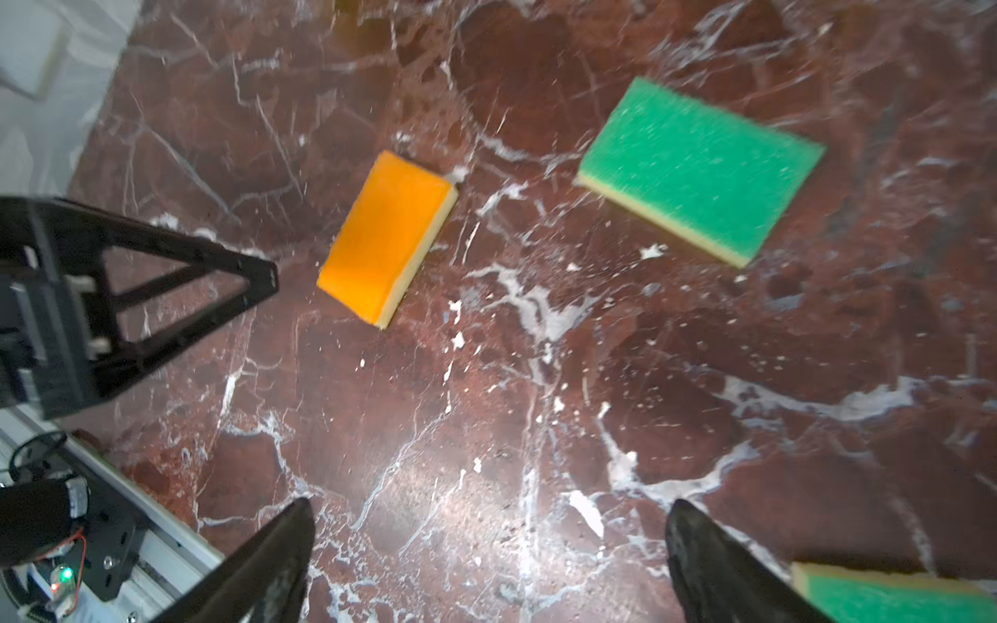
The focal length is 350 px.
Prompt: left or right of the gripper, the marble at (583, 360)?
Response: right

Prompt: what sideways move puts the gripper in line with the green sponge at (704, 172) (millimetres)?
Response: right 127

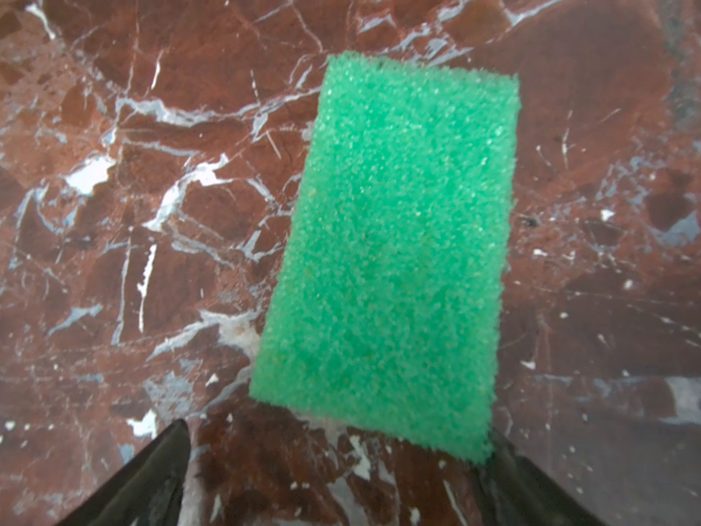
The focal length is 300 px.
Prompt: left or right of the gripper, the marble?
Response: left

Prompt: what sideways move puts the gripper in line with the green sponge (millimetres)?
Response: right 35

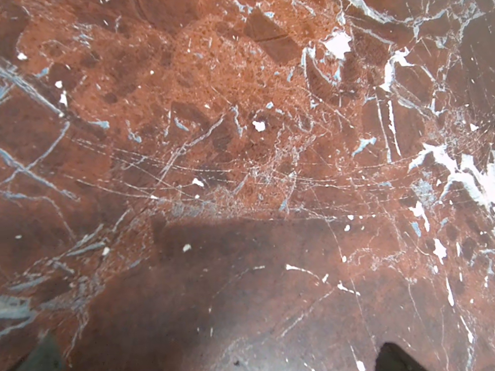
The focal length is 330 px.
Prompt: what sideways move puts the gripper in line with the marble at (228, 131) (millimetres)?
Response: right 7

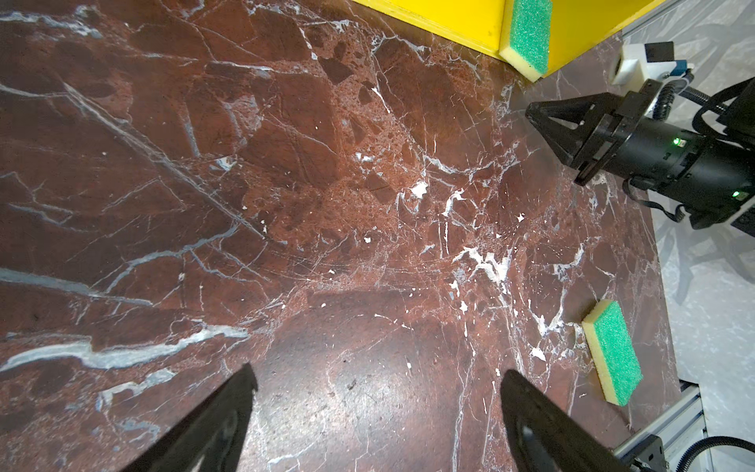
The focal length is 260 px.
Prompt: what sideways move puts the gripper in line with the marble at (289, 194) (millimetres)?
Response: left 68

